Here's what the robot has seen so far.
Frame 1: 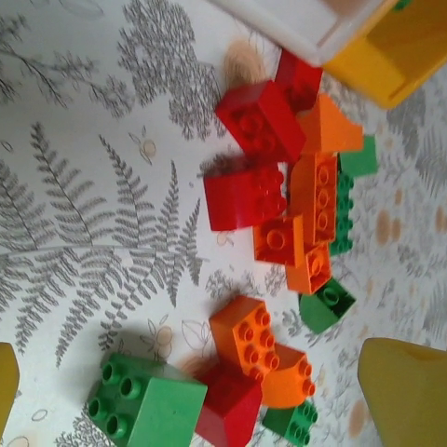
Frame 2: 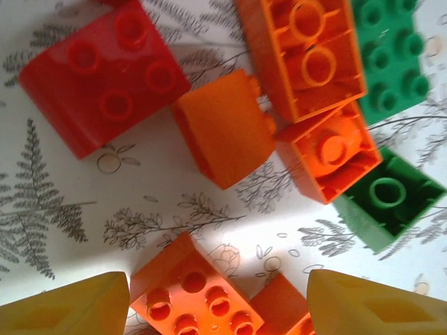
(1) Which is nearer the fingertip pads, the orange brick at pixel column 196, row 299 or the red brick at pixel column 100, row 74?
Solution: The orange brick.
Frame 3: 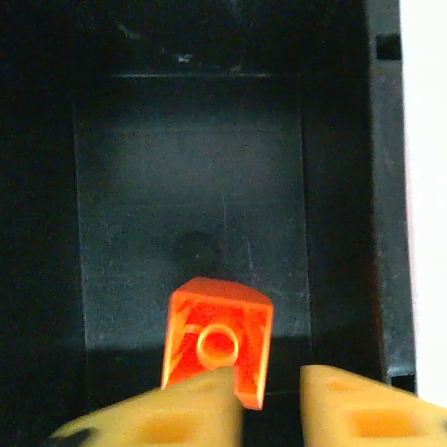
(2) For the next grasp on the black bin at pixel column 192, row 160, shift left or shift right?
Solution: Left.
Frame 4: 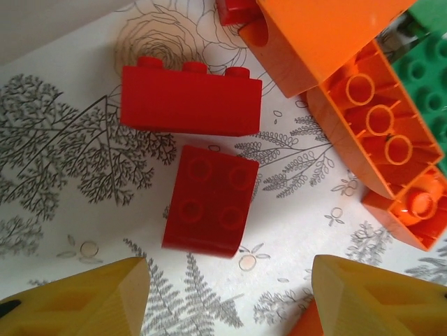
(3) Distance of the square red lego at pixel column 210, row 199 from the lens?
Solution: 10.6 centimeters.
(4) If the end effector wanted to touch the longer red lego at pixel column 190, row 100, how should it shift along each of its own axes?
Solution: Left by 1.4 centimeters, up by 5.2 centimeters, forward by 2.4 centimeters.
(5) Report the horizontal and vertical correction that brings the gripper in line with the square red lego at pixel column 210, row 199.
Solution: Left by 0.8 centimeters, up by 1.5 centimeters.
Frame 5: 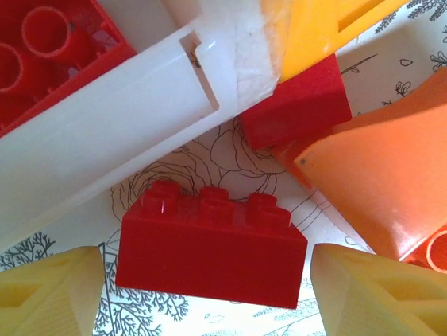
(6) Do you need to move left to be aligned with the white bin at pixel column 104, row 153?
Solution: Yep.
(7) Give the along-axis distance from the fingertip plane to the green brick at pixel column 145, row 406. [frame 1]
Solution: 3.3 centimeters.
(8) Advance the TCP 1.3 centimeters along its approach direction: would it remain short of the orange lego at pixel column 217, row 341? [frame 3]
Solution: Yep.
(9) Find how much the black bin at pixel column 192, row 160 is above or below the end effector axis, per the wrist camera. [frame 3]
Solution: Up by 2.9 centimeters.
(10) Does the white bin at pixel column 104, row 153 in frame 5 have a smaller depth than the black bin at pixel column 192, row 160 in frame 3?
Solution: Yep.
